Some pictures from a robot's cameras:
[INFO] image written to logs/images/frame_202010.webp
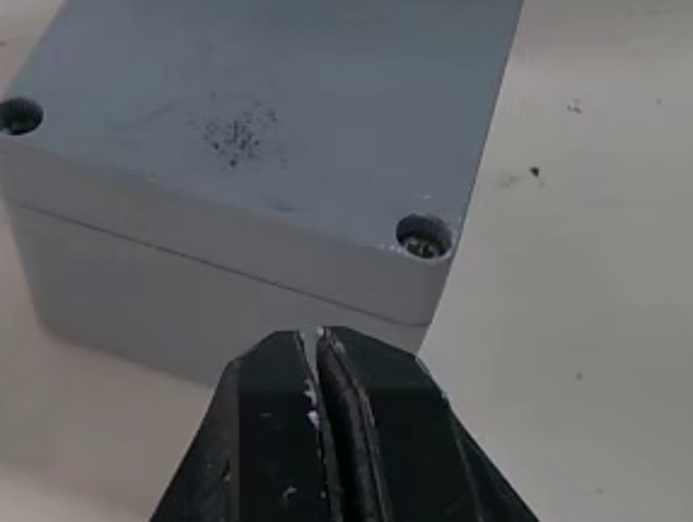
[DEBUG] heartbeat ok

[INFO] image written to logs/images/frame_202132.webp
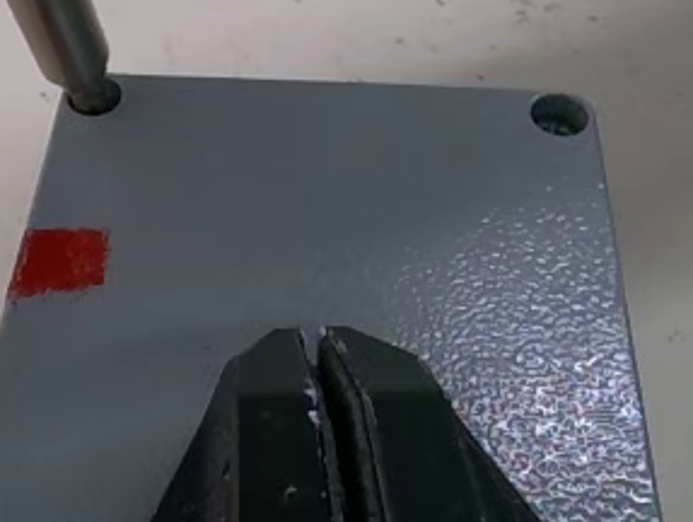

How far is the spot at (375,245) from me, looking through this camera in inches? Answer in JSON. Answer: {"estimate_in": 4.4}
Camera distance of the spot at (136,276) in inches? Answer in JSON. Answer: {"estimate_in": 4.3}
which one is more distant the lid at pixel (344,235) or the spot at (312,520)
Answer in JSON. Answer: {"estimate": "lid at pixel (344,235)"}
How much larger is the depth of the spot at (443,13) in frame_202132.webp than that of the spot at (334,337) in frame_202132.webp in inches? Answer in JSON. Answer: {"estimate_in": 5.1}
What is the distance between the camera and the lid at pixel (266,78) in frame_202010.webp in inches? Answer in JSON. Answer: {"estimate_in": 5.7}
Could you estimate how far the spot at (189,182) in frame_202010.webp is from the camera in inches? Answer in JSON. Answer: {"estimate_in": 5.2}
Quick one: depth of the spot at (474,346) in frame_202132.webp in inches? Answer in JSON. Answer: {"estimate_in": 4.2}
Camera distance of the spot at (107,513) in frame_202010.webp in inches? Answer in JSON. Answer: {"estimate_in": 6.3}
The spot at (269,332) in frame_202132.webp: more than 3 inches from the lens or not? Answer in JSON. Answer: {"estimate": true}
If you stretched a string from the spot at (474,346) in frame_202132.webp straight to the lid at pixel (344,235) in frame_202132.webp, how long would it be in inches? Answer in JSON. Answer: {"estimate_in": 0.8}
